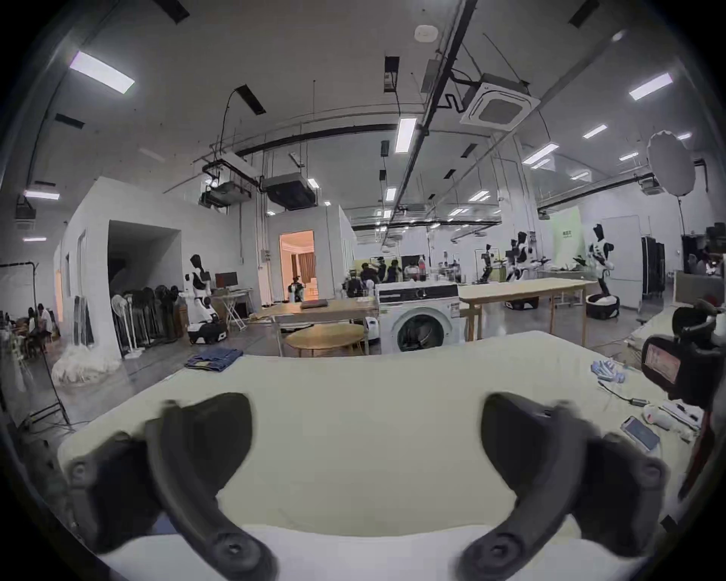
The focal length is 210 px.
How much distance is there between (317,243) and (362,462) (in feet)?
20.706

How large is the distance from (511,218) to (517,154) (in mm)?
2323

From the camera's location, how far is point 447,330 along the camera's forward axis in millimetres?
1464

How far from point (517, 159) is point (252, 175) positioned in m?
7.631

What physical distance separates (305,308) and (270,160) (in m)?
6.136

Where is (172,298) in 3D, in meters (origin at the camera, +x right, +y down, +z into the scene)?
(-3.780, 0.142, 3.174)

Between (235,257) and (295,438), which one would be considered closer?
(295,438)

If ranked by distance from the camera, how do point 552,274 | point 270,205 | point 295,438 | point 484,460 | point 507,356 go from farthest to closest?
point 270,205, point 552,274, point 507,356, point 295,438, point 484,460

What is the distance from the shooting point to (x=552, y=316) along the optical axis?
203.1 centimetres

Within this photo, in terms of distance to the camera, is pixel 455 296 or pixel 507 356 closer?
pixel 507 356

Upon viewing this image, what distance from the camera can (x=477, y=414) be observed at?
473 mm

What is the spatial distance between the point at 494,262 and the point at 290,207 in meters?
6.400

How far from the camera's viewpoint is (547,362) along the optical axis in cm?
63.3

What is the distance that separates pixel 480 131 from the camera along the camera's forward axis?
483.5 centimetres

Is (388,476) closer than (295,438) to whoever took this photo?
Yes

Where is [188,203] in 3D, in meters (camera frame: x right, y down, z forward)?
(-4.138, -2.084, 3.730)

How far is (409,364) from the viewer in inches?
34.72

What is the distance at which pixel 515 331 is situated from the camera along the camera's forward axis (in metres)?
2.524

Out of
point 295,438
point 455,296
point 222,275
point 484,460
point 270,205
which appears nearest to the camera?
point 484,460

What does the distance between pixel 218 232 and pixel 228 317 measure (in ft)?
8.115

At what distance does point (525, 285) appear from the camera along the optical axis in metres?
1.709

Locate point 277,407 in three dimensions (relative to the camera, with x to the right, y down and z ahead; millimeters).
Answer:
(-273, 373, 589)

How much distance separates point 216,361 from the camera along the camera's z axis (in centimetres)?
85.9
